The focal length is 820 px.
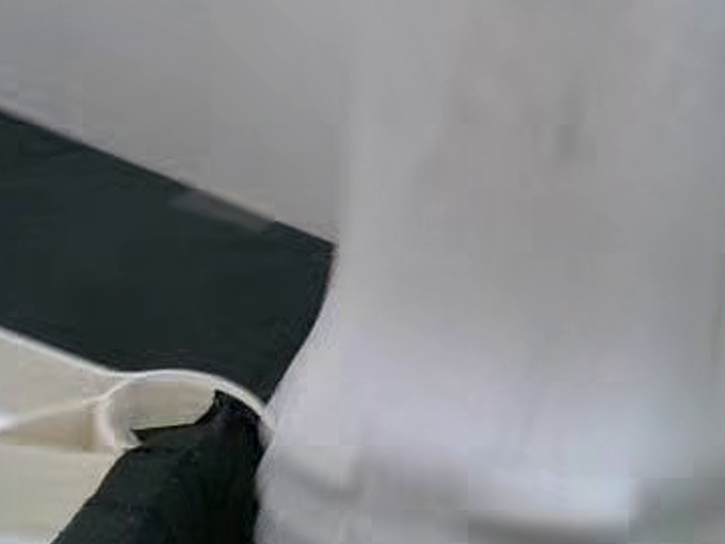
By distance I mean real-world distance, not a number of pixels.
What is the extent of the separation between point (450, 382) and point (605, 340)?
0.014 m

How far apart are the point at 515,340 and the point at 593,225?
0.012m

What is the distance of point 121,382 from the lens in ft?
0.949

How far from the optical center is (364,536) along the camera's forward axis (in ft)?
0.231

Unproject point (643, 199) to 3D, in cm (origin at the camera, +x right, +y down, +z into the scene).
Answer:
(2.3, -0.6, 6.7)

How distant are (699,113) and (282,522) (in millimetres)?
53

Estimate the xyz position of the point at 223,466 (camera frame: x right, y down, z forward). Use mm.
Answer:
(-13, 19, 80)

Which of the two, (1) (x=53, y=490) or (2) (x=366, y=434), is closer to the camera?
(2) (x=366, y=434)

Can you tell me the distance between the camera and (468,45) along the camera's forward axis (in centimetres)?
6.7

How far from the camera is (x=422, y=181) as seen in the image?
7.1cm

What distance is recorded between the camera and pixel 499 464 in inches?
2.59

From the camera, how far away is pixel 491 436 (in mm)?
67

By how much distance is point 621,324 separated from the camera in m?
0.069

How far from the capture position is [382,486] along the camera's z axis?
7.0 cm

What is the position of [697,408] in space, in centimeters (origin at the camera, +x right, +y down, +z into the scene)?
(3.4, 1.4, 7.8)

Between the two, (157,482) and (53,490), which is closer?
(157,482)

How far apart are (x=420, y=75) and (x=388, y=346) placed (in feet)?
0.077

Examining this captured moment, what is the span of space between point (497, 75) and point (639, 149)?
13 mm

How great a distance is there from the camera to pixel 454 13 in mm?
67

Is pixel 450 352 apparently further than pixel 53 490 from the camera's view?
No
